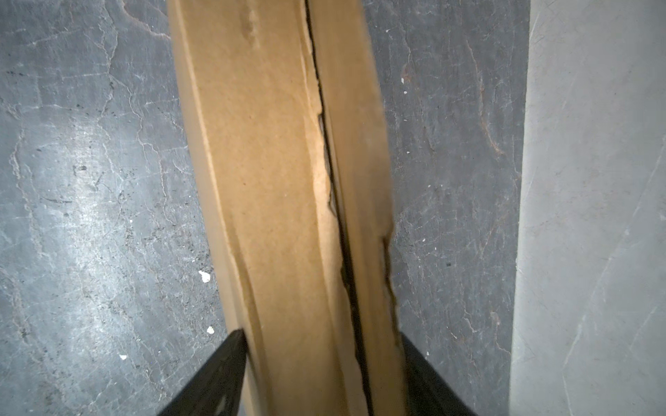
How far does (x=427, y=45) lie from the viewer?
1.049ft

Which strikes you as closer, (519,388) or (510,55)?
(510,55)

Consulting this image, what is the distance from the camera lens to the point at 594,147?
1.173 ft

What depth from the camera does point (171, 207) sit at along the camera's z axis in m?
0.218

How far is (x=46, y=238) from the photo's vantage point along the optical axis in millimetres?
187

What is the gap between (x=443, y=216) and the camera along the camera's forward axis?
1.142 feet

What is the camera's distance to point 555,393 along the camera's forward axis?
40.5cm

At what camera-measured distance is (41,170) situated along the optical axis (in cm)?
18.4

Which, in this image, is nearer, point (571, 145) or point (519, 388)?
point (571, 145)

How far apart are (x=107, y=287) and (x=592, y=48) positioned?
2.254 feet

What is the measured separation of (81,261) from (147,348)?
93 mm

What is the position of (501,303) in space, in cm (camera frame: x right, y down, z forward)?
(32.3, 15.7, 41.1)

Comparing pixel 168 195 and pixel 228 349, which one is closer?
pixel 228 349

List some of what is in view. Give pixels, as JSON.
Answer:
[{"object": "box", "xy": [274, 180]}]

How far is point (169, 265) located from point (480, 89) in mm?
472

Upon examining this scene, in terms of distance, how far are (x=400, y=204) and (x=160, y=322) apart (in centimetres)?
29.6

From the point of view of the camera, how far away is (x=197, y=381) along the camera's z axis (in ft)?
0.220

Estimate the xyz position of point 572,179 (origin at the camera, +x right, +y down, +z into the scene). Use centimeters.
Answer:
(41.4, -4.4, 37.9)
